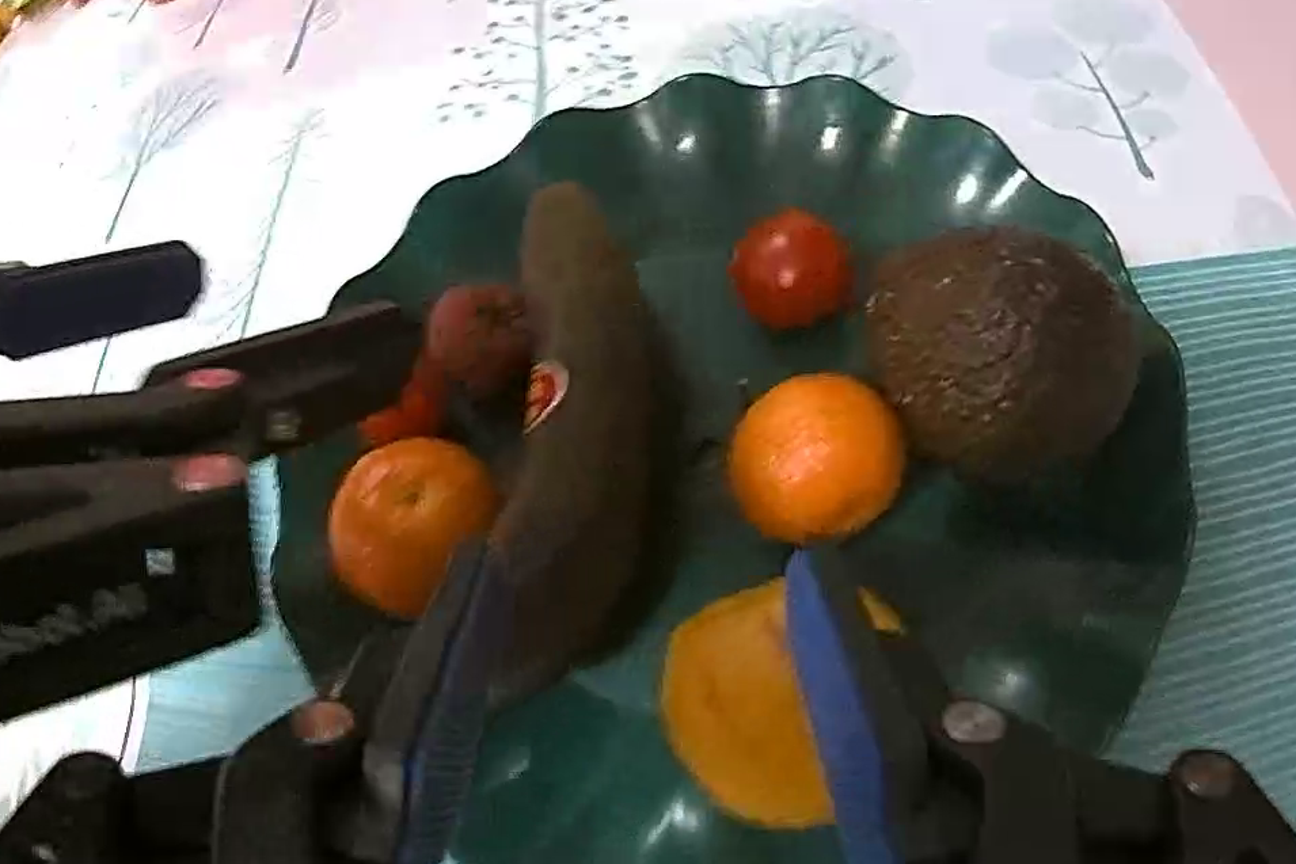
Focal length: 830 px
Suppose the picture is reflected across a vertical line. Would the avocado then sit to the left or right of the red tomato at (787, 266)?

left

Judging sizes from this photo as if everything were the same distance away, would you overestimate or underestimate the size of the red tomato at (787, 266) relative to the yellow-orange fruit at (737, 716)?

underestimate

Working leftmost-first in the camera view, which should be grasped before the other, the red tomato at (787, 266) or the dark overripe banana?

the dark overripe banana

If the avocado slid steadily leftward across the picture while the dark overripe banana stayed put, would their side-to-side gap shrink at first?

yes

Would the gripper need to open wider for the avocado than for the red tomato at (787, 266)?

yes

